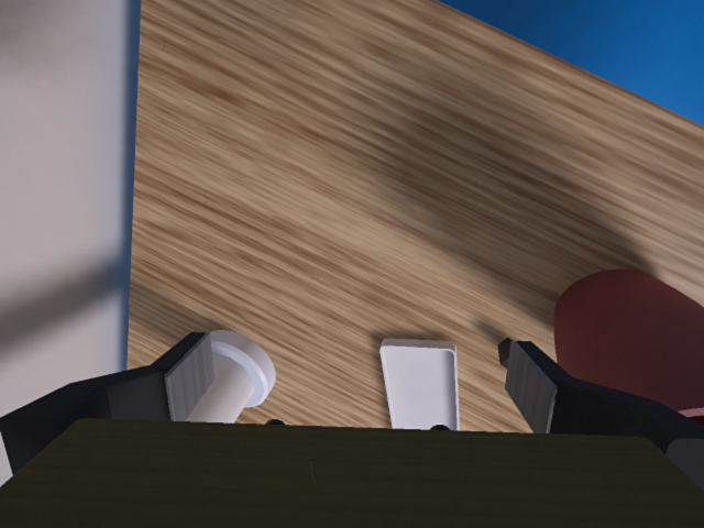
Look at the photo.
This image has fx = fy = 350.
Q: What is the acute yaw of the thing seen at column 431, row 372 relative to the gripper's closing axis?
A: ~80°
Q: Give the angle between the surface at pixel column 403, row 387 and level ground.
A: ~0°
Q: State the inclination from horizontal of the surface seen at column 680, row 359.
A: ~89°
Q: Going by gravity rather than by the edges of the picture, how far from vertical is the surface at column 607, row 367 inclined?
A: ~1°
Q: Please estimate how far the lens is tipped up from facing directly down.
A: ~32°
